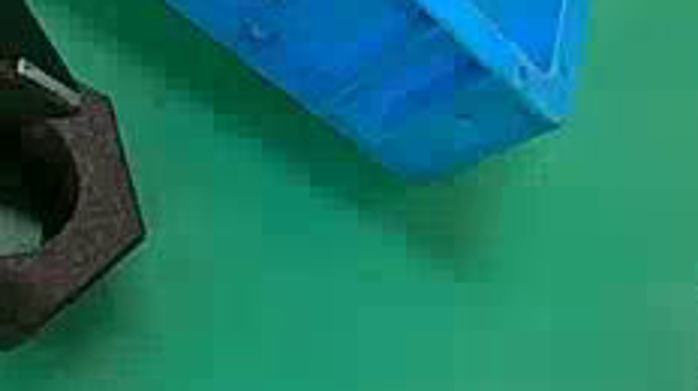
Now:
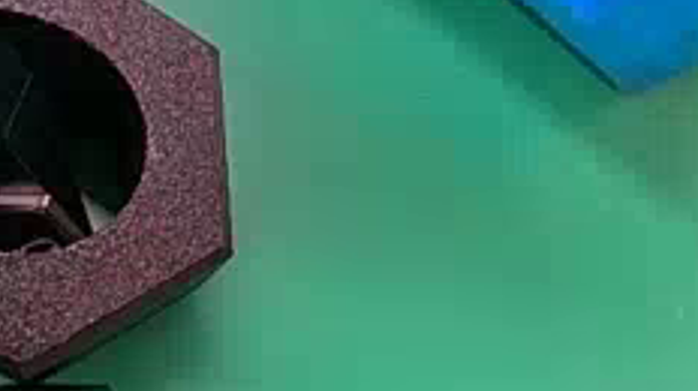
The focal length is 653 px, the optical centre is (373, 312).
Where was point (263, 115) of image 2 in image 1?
hidden
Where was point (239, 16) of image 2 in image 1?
hidden
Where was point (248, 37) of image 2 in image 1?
hidden
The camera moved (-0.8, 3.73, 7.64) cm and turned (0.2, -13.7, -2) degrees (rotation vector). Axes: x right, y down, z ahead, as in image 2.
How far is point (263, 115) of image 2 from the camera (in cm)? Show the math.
Same point in image 1: hidden, so can't triangulate
Depth ≈ 25.5 cm
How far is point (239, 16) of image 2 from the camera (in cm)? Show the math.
Same point in image 1: hidden, so can't triangulate
Depth ≈ 25.5 cm
